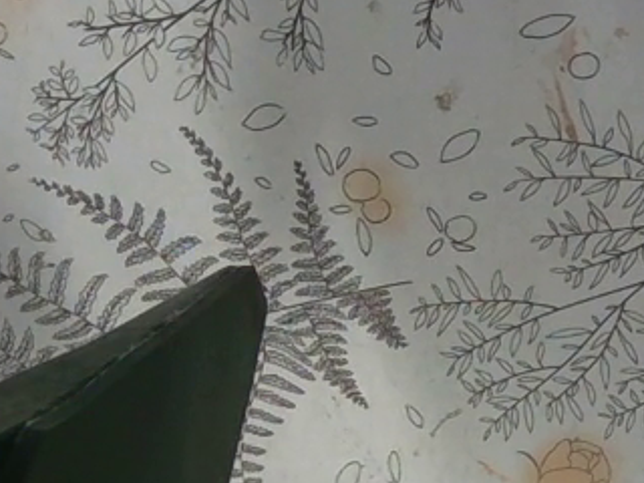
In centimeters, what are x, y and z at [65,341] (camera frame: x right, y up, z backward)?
(-6.4, -2.5, -24.0)

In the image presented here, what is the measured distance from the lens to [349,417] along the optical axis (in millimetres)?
218

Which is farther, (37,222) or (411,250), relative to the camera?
(37,222)

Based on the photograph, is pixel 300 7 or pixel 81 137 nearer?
pixel 300 7

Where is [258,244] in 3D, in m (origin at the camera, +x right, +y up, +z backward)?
(-0.014, 0.000, -0.212)

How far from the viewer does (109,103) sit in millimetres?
214

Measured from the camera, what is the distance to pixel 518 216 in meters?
0.19

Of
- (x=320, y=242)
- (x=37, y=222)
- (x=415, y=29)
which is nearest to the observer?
(x=415, y=29)

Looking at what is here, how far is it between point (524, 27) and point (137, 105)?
92mm

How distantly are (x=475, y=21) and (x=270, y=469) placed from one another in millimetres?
124

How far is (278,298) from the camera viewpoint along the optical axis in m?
0.21

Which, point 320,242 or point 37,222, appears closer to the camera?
point 320,242

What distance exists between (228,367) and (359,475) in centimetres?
9.5

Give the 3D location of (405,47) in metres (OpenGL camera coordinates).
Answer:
(0.018, 0.042, -0.185)

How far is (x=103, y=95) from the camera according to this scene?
0.21 m

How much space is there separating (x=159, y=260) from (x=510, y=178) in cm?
8.9

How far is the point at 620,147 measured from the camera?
17.6 centimetres

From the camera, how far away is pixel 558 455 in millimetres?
203

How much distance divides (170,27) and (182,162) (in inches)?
1.23

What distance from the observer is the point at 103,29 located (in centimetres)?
20.8

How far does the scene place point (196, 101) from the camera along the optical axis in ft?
0.68

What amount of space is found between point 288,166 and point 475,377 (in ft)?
0.21

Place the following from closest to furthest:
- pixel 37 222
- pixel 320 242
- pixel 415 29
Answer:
pixel 415 29 < pixel 320 242 < pixel 37 222
